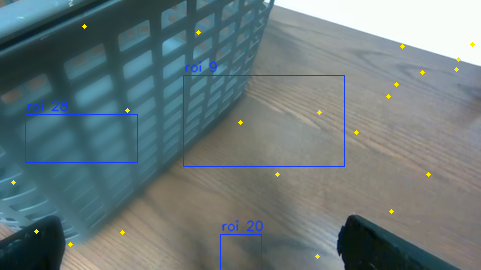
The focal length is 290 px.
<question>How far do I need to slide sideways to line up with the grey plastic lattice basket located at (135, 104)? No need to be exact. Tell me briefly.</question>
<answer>Looks like 2 inches to the left.</answer>
